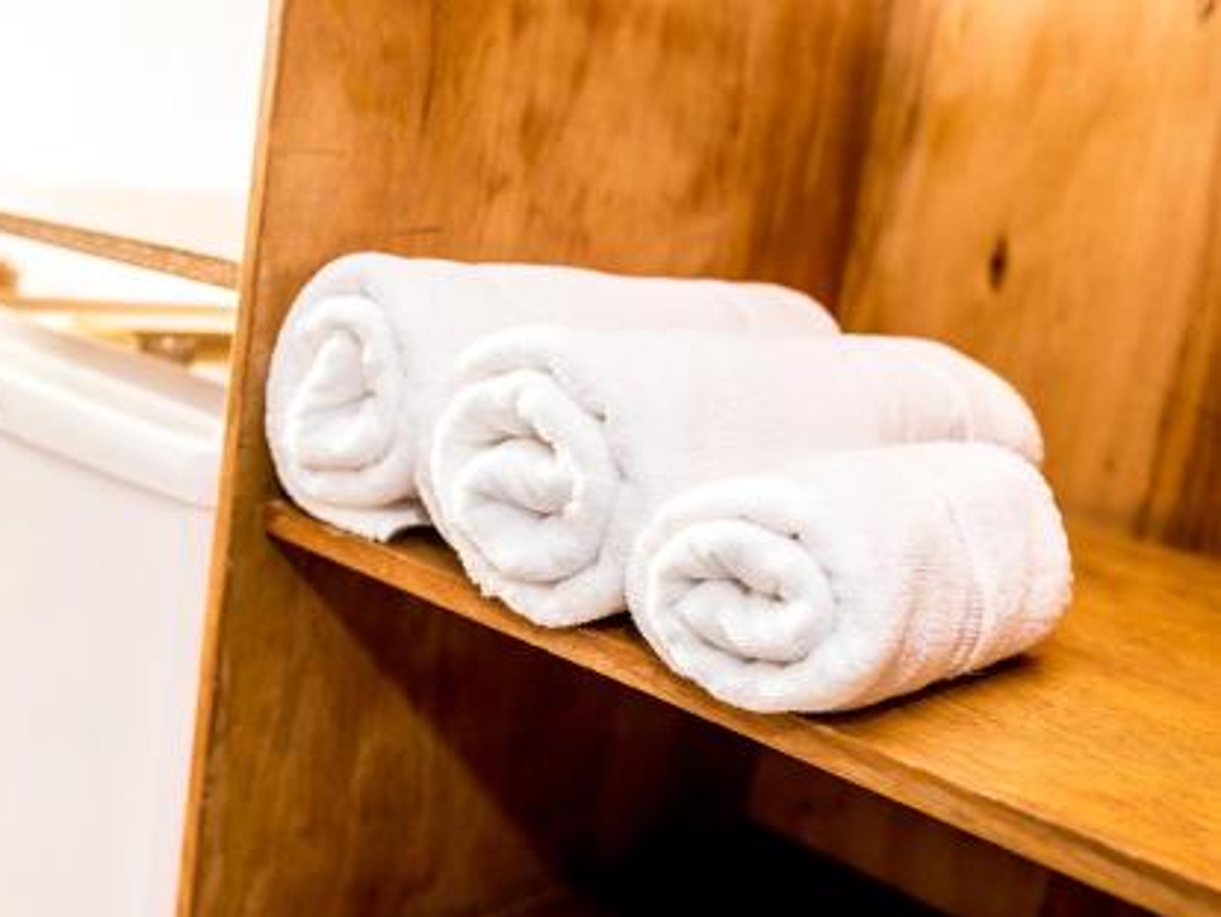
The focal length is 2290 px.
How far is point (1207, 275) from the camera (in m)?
1.52
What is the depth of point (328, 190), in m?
1.29
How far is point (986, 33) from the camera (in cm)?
162.1
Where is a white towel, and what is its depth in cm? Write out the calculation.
Position in the image: (662, 434)
Edge pixels: (426, 493), (986, 370)
Size in the image = √((986 − 426)² + (493 − 370)²) = 573 px
Physical size ≈ 29.0 cm
Distance = focal length × physical size / size in the image = 2290 × 29.0 / 573 = 115.9 cm
